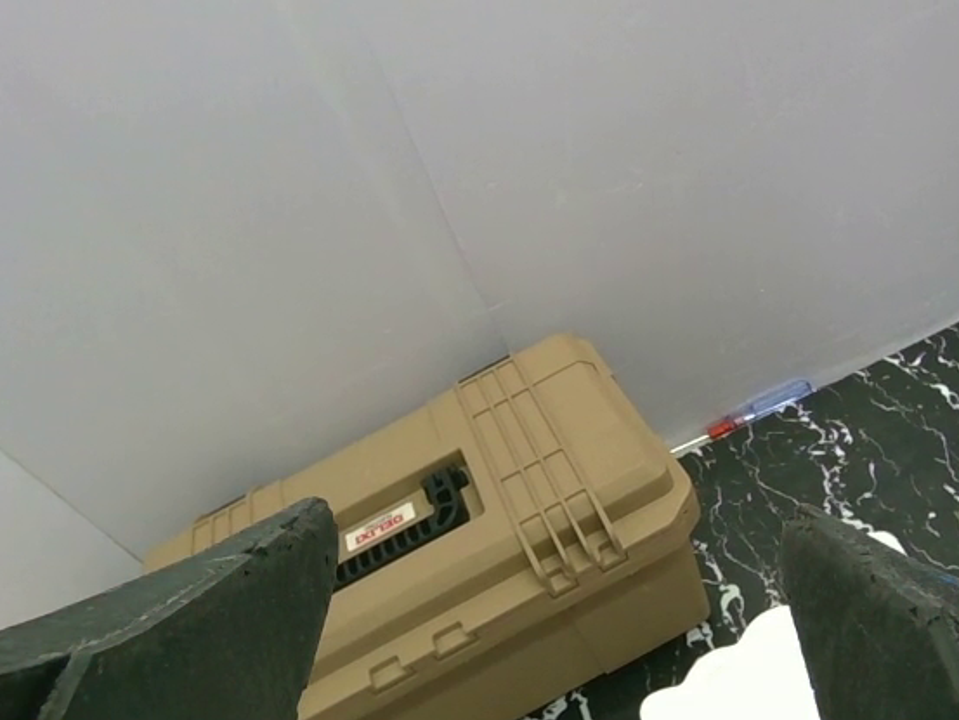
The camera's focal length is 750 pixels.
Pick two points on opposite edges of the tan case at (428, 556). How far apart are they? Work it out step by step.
True span ≈ 26.6 cm
Edges: (366, 437), (514, 718)
Apparent span = sqrt((514 - 366)^2 + (718 - 437)^2) = 318 px
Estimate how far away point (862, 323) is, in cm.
79.3
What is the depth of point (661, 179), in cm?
65.9
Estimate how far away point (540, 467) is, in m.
0.547
